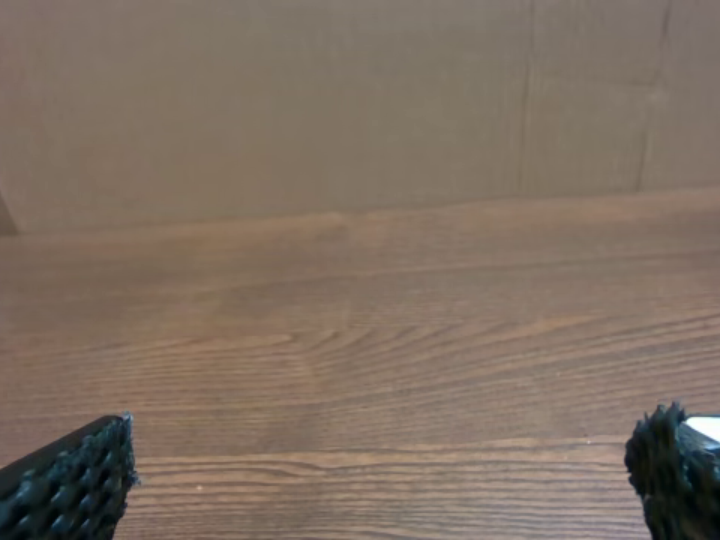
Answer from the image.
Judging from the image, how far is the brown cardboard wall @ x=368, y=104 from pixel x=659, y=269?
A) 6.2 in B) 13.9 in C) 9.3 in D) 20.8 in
B
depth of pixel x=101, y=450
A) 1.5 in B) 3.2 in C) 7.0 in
B
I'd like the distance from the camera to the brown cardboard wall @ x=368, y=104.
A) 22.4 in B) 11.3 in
A
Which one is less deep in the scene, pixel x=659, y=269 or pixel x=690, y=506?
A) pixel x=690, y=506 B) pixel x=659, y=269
A
